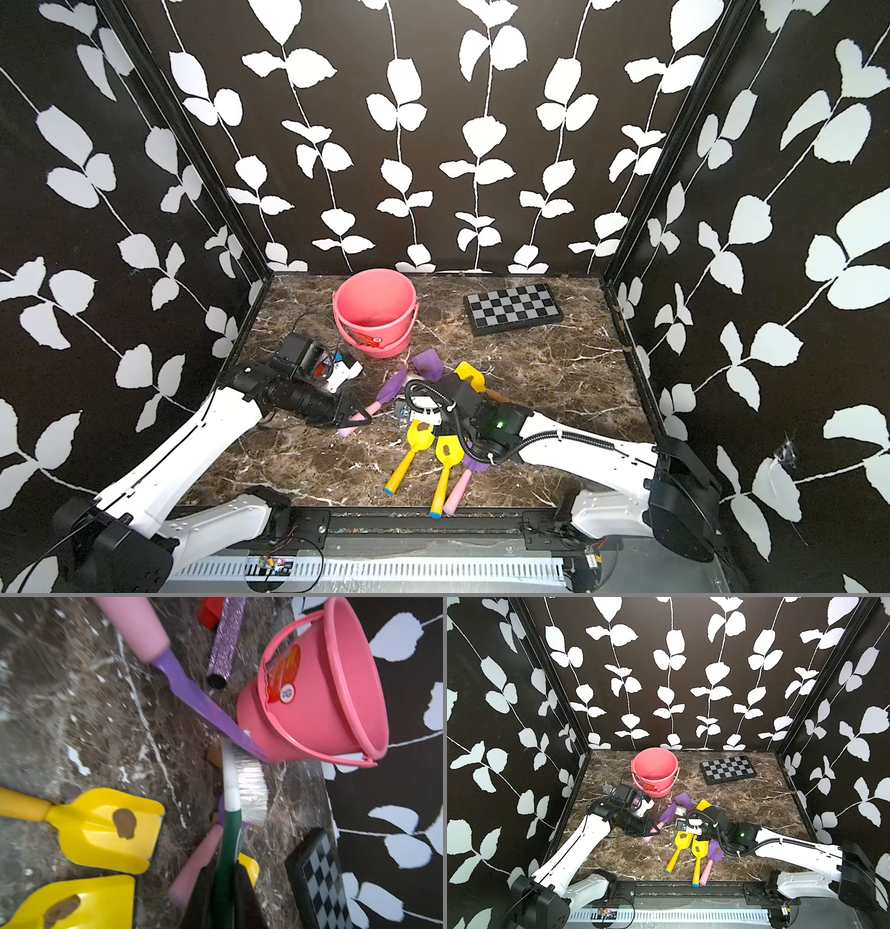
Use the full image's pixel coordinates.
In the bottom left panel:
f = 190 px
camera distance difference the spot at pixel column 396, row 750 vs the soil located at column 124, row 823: 26.6 cm.
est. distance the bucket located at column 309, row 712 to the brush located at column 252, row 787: 16.6 cm.
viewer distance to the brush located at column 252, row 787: 12.1 cm.
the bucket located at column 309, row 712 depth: 23.8 cm.
